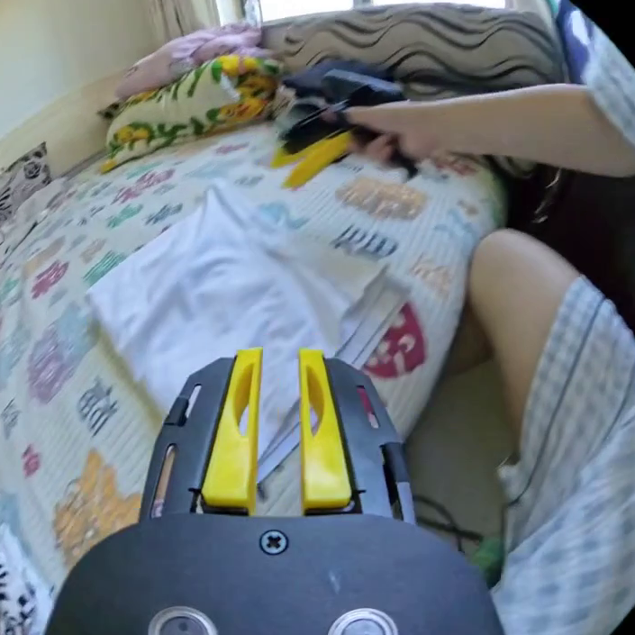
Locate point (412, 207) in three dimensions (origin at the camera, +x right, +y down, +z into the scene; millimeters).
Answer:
(242, -276, 591)

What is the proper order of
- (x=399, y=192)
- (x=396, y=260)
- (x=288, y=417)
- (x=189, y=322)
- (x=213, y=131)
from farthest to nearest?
1. (x=213, y=131)
2. (x=399, y=192)
3. (x=396, y=260)
4. (x=189, y=322)
5. (x=288, y=417)

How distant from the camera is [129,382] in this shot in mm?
323

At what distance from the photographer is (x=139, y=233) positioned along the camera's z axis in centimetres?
56.1

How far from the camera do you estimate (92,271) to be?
493mm

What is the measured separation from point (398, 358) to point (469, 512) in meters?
0.912

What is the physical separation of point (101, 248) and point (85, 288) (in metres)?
0.166

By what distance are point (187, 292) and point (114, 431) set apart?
0.273m

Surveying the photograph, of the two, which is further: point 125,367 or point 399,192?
point 399,192

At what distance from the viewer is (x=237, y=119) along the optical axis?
1.143 m

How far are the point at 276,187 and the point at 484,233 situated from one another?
569 millimetres

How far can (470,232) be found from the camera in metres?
0.560

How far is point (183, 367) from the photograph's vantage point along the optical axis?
34.1cm

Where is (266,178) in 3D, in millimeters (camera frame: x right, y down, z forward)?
(-141, -418, 689)

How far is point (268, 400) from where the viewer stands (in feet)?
1.004

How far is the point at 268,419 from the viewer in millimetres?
293

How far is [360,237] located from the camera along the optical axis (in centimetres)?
50.9

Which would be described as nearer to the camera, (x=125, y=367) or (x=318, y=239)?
(x=125, y=367)

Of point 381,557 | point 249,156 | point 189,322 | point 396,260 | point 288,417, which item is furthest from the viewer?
point 249,156

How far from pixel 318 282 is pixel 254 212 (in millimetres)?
280

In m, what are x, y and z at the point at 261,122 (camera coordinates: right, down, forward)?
(-0.285, -1.172, 1.237)

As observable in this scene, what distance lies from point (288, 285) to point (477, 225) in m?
0.547
